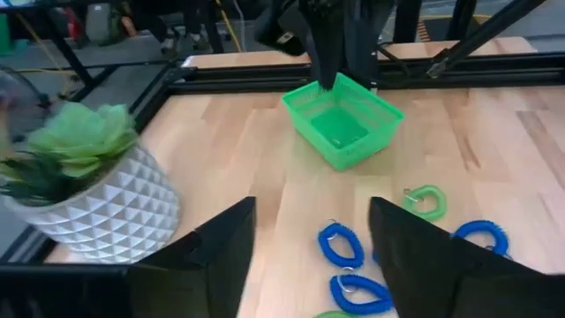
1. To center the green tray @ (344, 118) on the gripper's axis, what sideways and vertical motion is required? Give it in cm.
8.6 cm right / 3.8 cm down.
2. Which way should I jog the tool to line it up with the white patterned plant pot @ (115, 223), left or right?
Left.
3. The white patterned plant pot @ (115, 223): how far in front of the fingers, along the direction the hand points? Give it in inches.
6.1 in.
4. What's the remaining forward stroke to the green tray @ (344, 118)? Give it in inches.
14.4 in.
